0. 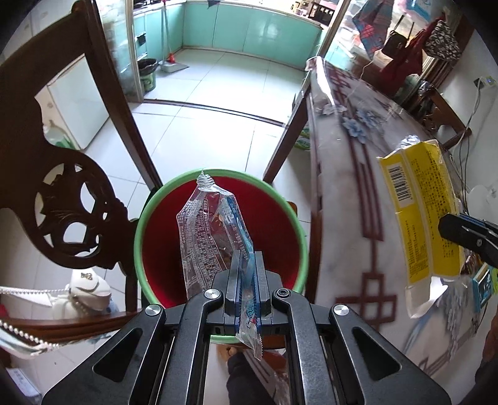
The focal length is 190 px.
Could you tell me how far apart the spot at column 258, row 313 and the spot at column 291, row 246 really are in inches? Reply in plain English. Looks like 8.6 inches.
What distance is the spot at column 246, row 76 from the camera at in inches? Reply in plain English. It's roughly 64.4 inches from the lens.
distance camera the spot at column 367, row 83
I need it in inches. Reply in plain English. Maybe 19.0 inches.
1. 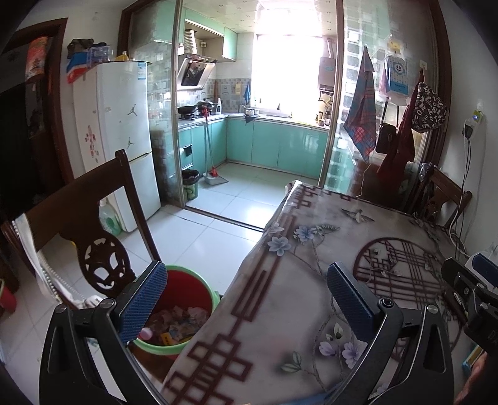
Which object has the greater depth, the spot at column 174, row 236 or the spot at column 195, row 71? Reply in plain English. My answer is the spot at column 195, row 71.
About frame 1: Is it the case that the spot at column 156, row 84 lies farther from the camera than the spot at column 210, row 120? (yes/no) No.
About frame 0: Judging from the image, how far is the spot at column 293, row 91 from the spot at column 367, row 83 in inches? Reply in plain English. It comes to 53.1 inches.
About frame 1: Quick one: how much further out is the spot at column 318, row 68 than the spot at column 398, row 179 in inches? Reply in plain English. Estimated 49.3 inches.
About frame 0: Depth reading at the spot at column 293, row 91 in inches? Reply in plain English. The depth is 64.5 inches.
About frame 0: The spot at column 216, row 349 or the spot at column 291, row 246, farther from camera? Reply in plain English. The spot at column 216, row 349 is more distant.
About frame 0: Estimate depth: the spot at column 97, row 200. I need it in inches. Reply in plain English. About 9.4 inches from the camera.
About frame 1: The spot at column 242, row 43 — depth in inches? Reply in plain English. It's roughly 93.8 inches from the lens.
